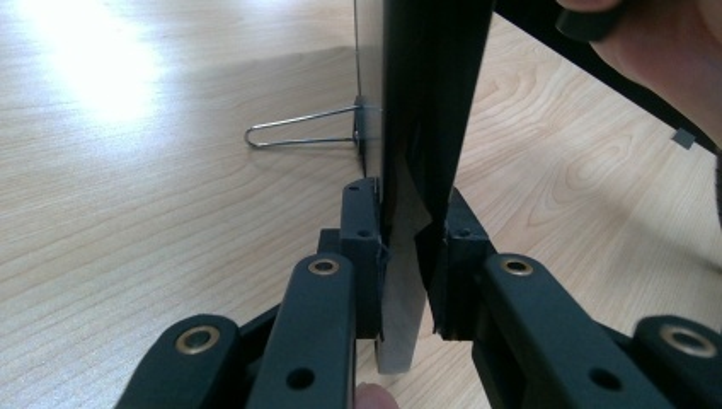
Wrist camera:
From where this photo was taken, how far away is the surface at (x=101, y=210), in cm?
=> 17.0 centimetres
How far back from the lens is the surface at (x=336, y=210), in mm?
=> 211 millimetres
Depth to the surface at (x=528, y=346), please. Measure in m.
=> 0.055 metres
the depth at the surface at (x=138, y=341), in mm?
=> 140 millimetres
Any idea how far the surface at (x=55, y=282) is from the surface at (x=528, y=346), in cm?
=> 17.2 centimetres
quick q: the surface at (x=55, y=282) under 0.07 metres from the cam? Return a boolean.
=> False
